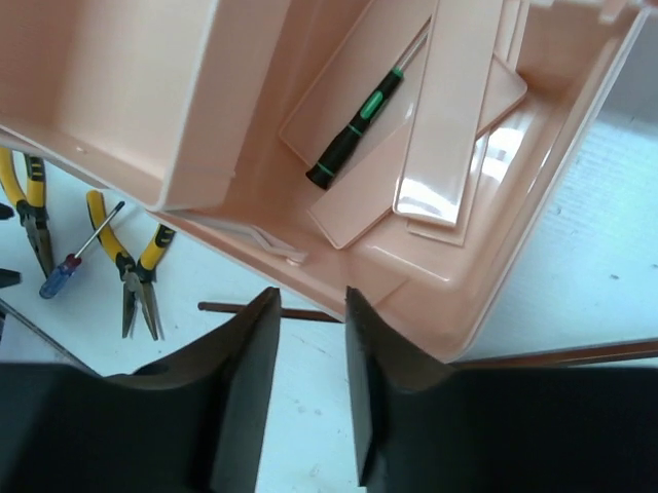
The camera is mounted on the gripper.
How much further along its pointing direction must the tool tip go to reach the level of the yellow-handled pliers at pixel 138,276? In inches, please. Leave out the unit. 5.5
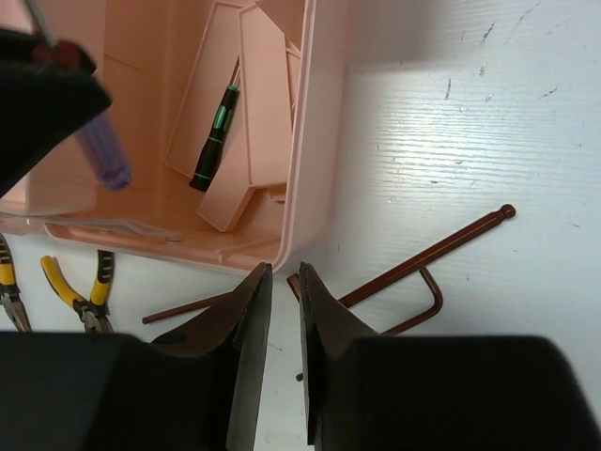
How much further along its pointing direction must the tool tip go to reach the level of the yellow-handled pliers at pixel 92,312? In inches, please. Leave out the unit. 4.1
